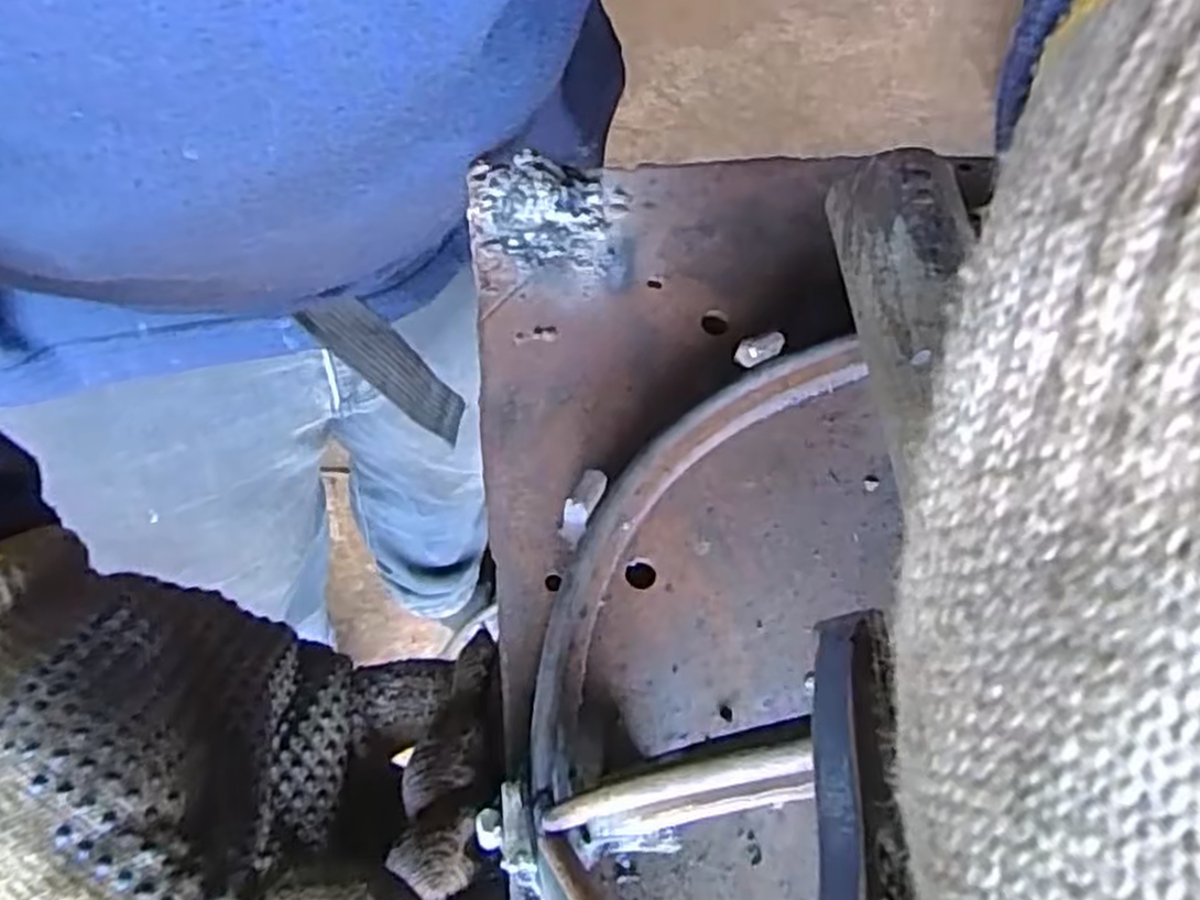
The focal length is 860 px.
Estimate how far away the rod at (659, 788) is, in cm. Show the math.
Opposite edges: (541, 824), (814, 765)
True size ≈ 4.4 cm
Size in pixels = √((814 - 541)² + (824 - 765)²) = 279 px
Depth = focal length × true size / size in pixels = 860 × 4.4 / 279 = 13.6 cm
